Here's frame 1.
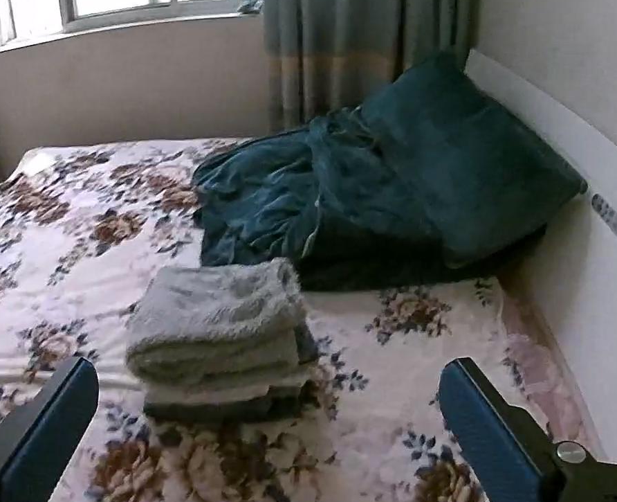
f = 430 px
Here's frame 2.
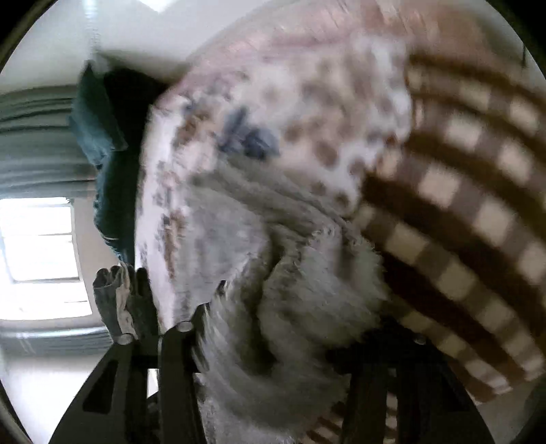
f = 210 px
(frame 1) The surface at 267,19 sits 55.8 in from the camera.
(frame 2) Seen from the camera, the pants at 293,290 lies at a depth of 3.2 in.
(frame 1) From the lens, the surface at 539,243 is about 38.3 in away.
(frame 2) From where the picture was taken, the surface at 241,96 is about 7.2 in away.
